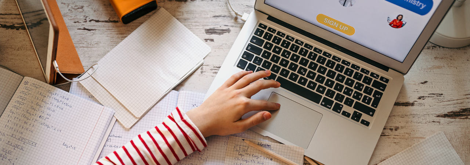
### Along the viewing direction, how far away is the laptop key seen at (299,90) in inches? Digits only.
22.7

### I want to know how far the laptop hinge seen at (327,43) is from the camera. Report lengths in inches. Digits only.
23.6

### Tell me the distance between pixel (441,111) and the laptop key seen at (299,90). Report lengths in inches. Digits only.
11.3

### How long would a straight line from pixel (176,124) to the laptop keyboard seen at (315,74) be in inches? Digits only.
10.8

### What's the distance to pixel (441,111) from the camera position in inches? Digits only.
23.7

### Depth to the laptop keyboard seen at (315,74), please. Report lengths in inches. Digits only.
23.0

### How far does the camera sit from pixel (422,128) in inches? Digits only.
23.3

